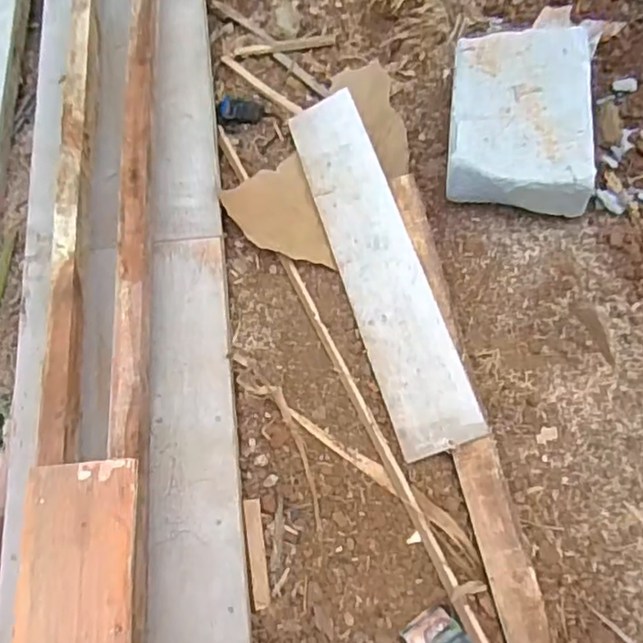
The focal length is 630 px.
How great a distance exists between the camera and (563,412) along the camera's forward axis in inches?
35.18

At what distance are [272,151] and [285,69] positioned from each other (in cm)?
21.3

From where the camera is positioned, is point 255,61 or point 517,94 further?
point 255,61

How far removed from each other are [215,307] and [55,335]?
22.5 centimetres

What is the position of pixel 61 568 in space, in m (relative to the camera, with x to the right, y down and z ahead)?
(-0.277, 0.263, 0.667)

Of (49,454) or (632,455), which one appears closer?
(49,454)

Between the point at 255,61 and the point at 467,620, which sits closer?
the point at 467,620

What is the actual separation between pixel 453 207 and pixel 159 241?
1.505 ft

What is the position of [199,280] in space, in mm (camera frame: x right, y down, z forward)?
(-181, -61, 932)

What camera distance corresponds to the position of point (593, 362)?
35.50 inches

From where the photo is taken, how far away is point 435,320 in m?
0.900

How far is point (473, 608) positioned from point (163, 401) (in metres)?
0.474

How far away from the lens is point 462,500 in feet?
2.749

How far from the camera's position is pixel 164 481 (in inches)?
31.79

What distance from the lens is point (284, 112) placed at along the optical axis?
3.734 ft

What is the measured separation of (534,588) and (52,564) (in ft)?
1.825

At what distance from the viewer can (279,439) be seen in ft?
2.871

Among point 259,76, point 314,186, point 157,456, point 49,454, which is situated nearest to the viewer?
point 49,454

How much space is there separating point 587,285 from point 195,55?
749 millimetres

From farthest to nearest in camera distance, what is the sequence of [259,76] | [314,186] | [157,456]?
1. [259,76]
2. [314,186]
3. [157,456]

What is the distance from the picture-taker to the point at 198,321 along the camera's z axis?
2.951 feet

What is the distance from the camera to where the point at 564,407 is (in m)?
0.896

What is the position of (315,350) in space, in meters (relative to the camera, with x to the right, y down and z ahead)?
(-0.010, 0.043, 0.938)
